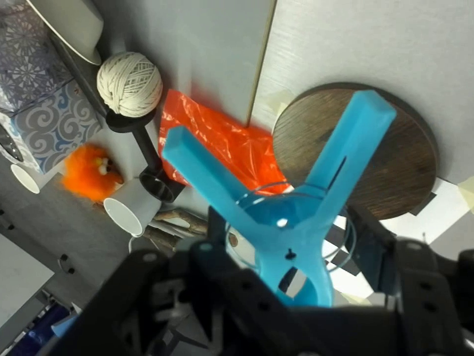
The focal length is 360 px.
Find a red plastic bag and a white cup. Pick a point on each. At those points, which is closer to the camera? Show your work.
Red plastic bag: pixel (238, 144), depth ≈ 44.9 cm
White cup: pixel (133, 206), depth ≈ 63.5 cm
Compare the depths: 44.9 < 63.5
Closer: red plastic bag
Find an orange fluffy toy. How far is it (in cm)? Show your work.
Location: (91, 179)
Opposite edges: (69, 191), (109, 159)
Size in the image = √((109 − 69)² + (191 − 159)²) = 51 px
Physical size ≈ 9.7 cm
Distance = focal length × physical size ÷ size in the image = 360 × 9.7 ÷ 51 = 68.5 cm
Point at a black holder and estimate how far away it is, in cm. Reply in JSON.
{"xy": [161, 186], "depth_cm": 59.3}
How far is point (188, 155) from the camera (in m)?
0.176
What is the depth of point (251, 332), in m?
0.080
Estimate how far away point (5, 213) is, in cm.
519.3
